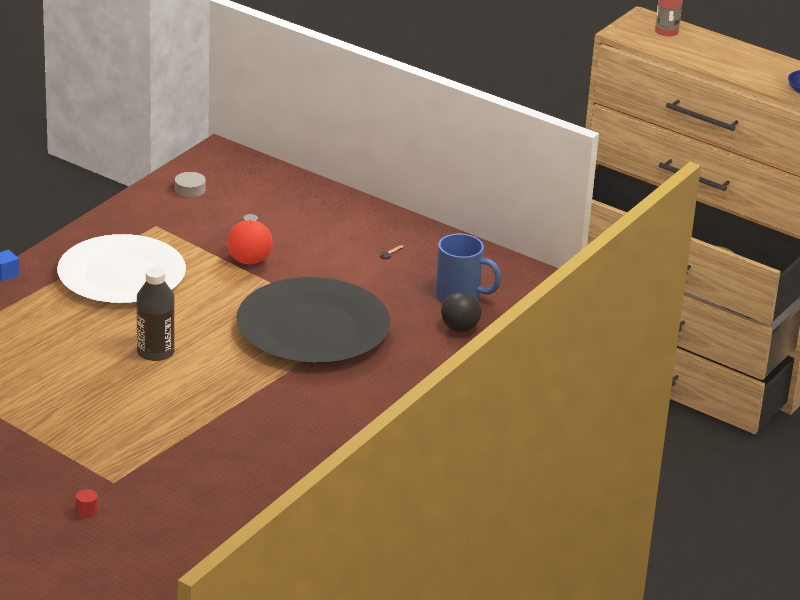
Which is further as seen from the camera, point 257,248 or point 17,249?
point 17,249

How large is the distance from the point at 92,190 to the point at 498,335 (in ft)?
9.205

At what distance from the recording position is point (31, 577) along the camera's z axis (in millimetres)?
3415

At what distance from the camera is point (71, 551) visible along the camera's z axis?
3466 mm

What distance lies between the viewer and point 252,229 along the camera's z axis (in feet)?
13.379

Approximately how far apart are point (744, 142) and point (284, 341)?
1632 millimetres

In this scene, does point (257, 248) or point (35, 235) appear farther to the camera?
point (35, 235)

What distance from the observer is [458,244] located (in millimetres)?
4053

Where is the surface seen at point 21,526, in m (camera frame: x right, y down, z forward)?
(-0.535, 0.320, 3.507)

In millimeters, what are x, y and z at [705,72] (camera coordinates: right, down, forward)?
(642, -478, 5217)

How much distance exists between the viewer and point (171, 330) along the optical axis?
3853mm

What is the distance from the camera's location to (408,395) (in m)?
3.353

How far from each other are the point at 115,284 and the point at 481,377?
801 mm

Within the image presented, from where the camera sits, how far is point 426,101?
4157 mm

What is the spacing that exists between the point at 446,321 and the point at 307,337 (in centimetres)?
22.3

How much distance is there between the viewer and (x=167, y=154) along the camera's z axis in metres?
6.119

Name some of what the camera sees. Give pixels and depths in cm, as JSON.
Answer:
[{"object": "mug", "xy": [462, 267], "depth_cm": 399.5}, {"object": "plate", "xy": [117, 266], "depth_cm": 408.1}]

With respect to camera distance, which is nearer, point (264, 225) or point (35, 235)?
point (264, 225)
